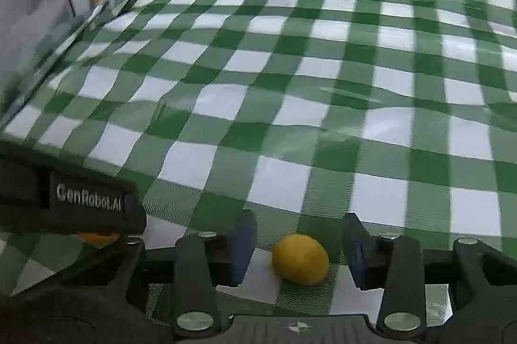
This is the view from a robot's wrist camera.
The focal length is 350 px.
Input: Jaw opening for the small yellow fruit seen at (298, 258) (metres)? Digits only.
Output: 0.030
